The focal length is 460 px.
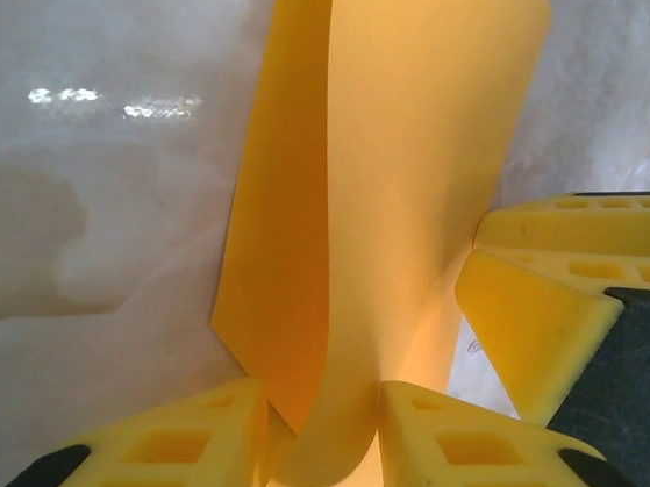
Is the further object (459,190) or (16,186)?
(459,190)

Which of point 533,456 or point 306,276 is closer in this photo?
point 533,456

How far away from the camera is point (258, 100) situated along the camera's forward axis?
0.276 feet

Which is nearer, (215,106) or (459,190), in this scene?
(215,106)

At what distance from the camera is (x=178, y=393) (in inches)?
3.70

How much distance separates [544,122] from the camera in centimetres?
15.8

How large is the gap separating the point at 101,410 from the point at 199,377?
0.063 feet

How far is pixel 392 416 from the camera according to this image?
0.080 m

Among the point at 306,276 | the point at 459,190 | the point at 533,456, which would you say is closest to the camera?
the point at 533,456

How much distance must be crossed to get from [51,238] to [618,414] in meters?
0.099

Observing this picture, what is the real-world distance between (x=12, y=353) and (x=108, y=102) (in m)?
0.042

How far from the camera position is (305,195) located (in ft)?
0.281

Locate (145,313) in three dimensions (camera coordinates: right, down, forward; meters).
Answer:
(-0.033, 0.013, 0.084)

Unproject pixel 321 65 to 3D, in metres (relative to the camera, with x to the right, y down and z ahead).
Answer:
(-0.001, -0.032, 0.081)

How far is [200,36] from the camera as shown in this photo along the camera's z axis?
7.5 centimetres

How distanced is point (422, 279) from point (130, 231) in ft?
0.267

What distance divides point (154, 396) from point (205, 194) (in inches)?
1.64

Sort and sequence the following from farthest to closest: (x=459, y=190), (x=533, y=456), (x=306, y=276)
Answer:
(x=459, y=190) > (x=306, y=276) > (x=533, y=456)

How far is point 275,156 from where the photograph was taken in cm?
8.4

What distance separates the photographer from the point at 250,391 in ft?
0.274

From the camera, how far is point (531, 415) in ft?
0.305

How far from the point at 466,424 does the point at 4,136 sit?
80 millimetres

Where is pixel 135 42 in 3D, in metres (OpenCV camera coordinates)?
(-0.029, -0.031, 0.069)
